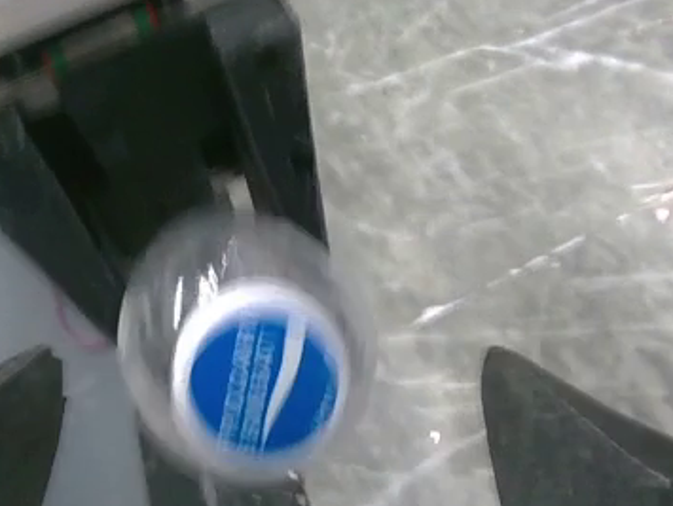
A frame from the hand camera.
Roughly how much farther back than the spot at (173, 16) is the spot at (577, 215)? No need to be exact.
26 centimeters
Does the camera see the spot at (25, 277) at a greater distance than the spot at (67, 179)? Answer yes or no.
Yes
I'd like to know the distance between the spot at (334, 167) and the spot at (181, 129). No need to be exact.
34 centimeters
